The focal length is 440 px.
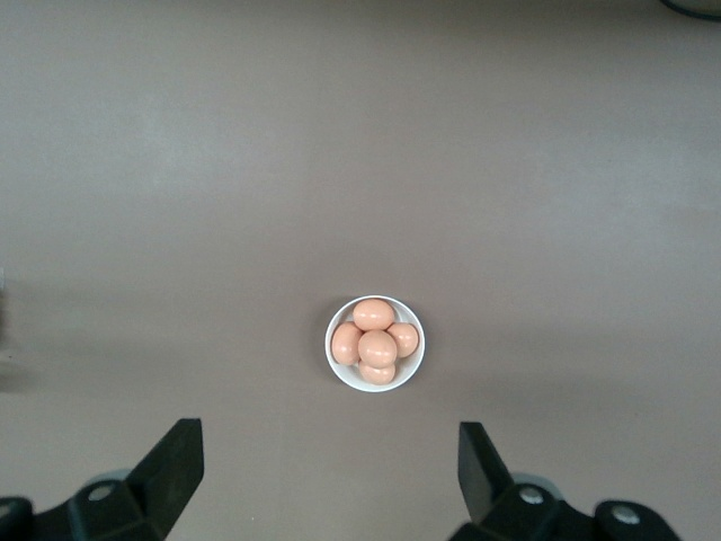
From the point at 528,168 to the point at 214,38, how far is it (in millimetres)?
420

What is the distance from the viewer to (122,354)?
0.574 metres

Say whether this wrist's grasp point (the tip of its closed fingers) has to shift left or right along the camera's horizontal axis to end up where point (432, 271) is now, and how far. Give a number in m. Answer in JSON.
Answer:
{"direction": "right", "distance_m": 0.099}

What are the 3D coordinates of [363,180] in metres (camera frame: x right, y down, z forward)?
(0.000, -0.115, 0.549)

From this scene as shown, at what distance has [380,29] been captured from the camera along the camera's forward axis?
0.527m

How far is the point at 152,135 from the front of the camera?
0.541 m

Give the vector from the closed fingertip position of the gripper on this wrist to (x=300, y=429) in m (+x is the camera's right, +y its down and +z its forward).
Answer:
(-0.074, 0.153, 0.424)

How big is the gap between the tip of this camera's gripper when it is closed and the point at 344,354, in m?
0.359

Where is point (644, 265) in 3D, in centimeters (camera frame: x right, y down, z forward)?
(36.7, -0.9, 56.3)

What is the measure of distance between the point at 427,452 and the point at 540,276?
0.919 ft

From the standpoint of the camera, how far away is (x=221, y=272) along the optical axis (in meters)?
0.561

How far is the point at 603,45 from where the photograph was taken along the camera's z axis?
20.87 inches

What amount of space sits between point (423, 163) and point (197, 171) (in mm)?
283

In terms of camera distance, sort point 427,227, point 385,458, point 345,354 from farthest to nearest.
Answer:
point 385,458 → point 427,227 → point 345,354

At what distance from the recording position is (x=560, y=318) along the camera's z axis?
1.872 feet

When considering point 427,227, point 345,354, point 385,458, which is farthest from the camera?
point 385,458

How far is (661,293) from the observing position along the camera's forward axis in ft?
1.862

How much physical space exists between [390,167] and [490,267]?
7.15 inches

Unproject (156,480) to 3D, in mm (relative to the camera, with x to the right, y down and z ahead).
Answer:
(-55, 56, 115)

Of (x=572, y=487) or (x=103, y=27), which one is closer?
(x=103, y=27)

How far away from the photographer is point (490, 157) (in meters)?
0.545

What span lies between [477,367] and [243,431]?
325 millimetres

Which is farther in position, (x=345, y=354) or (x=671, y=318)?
(x=671, y=318)

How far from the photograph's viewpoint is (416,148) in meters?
0.544

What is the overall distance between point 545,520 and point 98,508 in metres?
0.102

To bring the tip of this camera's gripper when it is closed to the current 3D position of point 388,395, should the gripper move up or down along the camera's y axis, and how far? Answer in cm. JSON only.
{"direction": "down", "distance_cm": 10.4}

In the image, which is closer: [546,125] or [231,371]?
[546,125]
